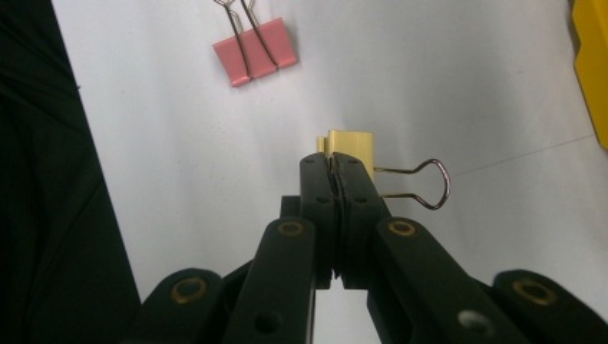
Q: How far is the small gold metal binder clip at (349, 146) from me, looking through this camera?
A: Roughly 14.2 cm.
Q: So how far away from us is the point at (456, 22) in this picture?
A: Somewhere near 18.0 cm.
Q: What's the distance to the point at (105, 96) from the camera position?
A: It's 20.1 cm away.
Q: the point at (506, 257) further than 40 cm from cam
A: Nope.
